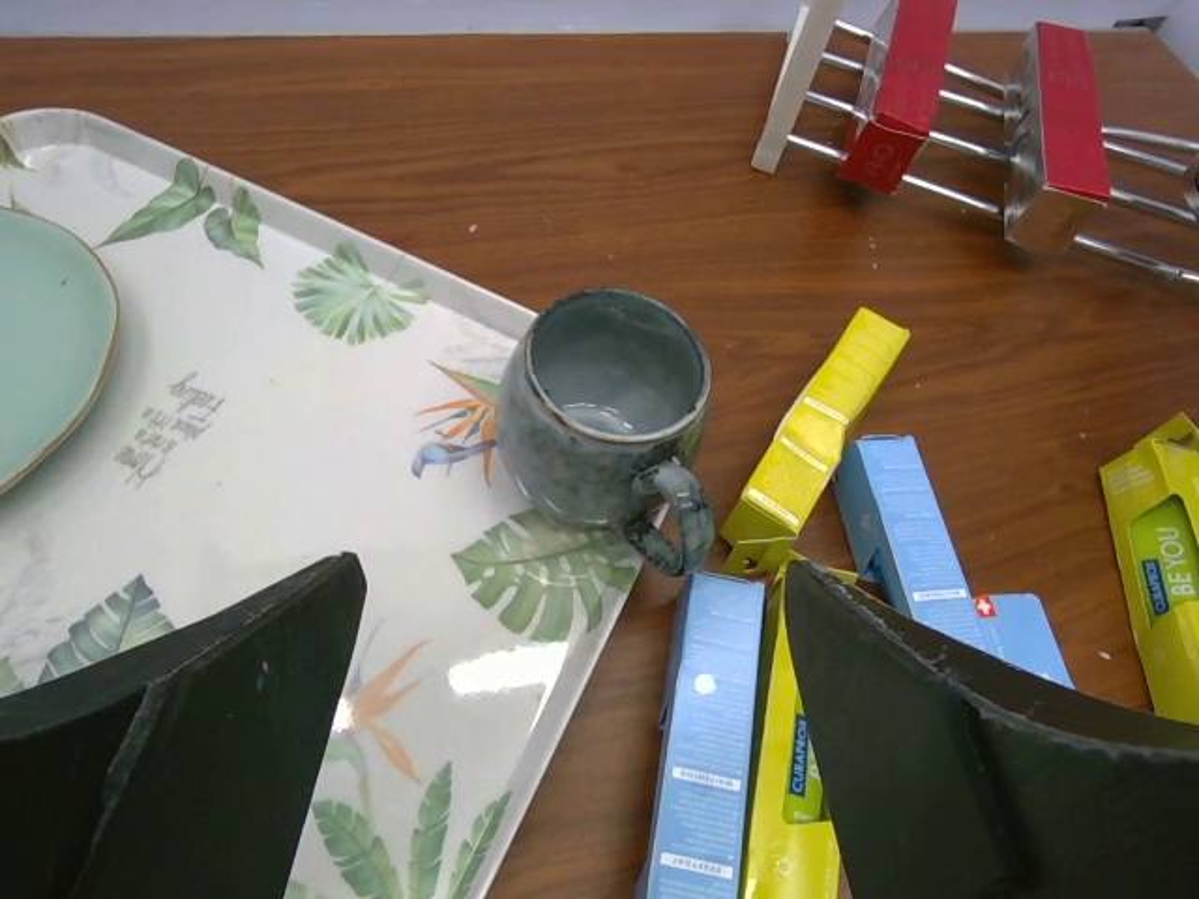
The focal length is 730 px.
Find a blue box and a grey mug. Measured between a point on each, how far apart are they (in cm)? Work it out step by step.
Blue box: at (697, 838), depth: about 26.9 cm
Grey mug: at (602, 412), depth: about 38.2 cm
Difference in the image plane: about 16.8 cm
Depth difference = 38.2 - 26.9 = 11.3 cm
Straight-line distance = sqrt(difference in the image plane^2 + depth difference^2) = sqrt(16.8^2 + 11.3^2) = 20.2 cm
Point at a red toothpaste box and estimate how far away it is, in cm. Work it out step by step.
Pixel: (909, 45)
Opposite edges: (862, 83), (937, 101)
Apparent size = sqrt((937 - 862)^2 + (101 - 83)^2) = 77 px
True size: about 5.0 cm
Distance from the camera = focal length * true size / apparent size = 730 * 5.0 / 77 = 47.4 cm
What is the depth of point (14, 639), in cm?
29.7
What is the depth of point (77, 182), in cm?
42.3
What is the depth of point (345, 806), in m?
0.286
